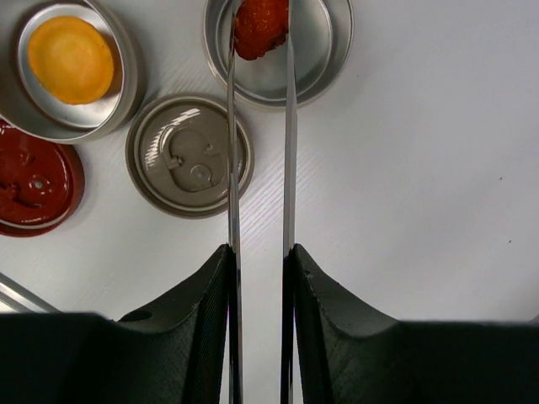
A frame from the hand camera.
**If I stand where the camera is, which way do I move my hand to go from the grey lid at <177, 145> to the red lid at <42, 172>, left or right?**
left

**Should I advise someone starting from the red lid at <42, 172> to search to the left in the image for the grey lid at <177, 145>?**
no

